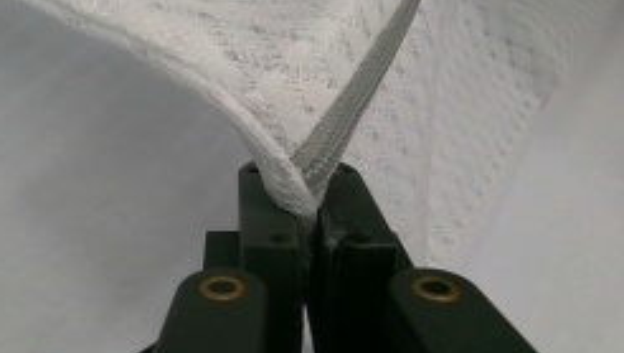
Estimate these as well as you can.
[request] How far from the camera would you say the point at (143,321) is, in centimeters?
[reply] 11.0 centimetres
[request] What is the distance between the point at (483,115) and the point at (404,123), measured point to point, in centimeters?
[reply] 3.7 centimetres
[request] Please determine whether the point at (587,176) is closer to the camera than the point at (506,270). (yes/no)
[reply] no
